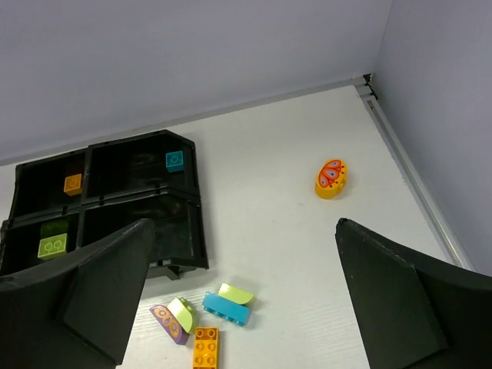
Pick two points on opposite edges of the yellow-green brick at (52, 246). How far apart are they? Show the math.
True span ≈ 4.8 cm
Opposite edges: (38, 250), (66, 243)
Apparent span = √((66 - 38)² + (250 - 243)²) = 29 px
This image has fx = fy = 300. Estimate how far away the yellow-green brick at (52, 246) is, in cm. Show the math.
Depth = focal length × true span / apparent span = 300 × 4.8 / 29 = 49.7 cm
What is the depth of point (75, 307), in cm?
8.4
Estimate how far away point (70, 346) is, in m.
0.08
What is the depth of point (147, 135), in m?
0.53
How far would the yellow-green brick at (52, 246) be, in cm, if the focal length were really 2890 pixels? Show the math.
Depth = focal length × true span / apparent span = 2890 × 4.8 / 29 = 478.3 cm
